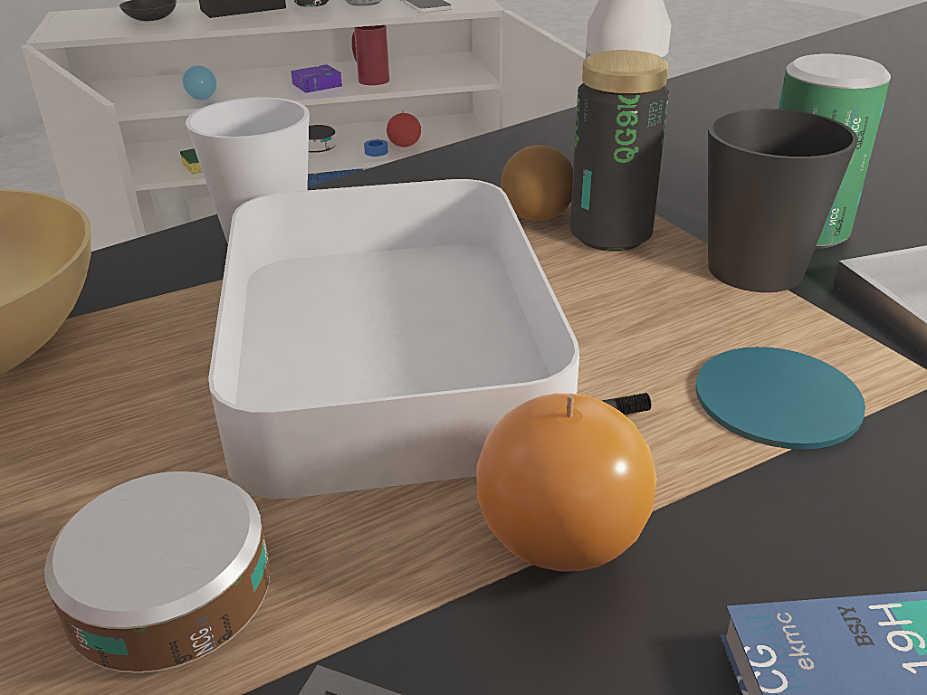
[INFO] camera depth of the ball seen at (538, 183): 63.4 cm.
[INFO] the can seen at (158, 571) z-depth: 33.9 cm.
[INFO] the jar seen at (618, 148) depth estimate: 58.0 cm.
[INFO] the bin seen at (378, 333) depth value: 53.8 cm.
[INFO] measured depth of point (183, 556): 34.5 cm.
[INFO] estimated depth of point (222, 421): 40.8 cm.
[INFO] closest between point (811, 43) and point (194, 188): Point (811, 43).
